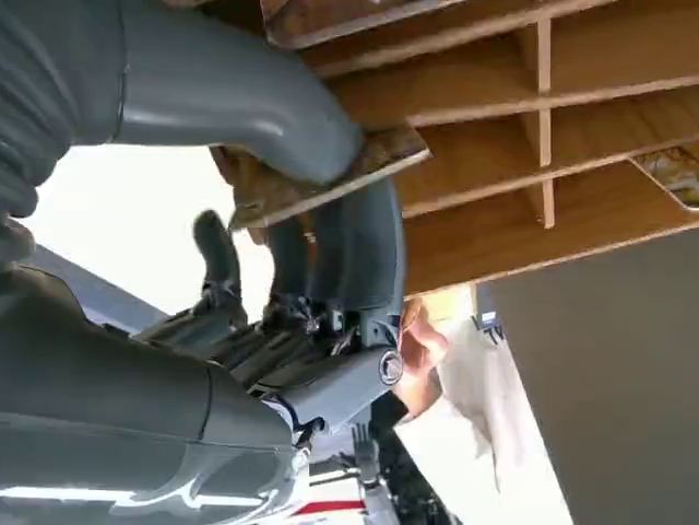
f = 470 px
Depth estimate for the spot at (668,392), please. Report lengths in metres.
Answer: 0.287 m
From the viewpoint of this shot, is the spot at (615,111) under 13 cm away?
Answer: No
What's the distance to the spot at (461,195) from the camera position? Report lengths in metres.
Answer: 0.164 m
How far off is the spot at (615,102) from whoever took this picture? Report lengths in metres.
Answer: 0.167 m
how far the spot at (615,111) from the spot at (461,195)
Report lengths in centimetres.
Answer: 6.4 cm
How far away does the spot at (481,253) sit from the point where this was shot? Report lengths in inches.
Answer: 7.4 in
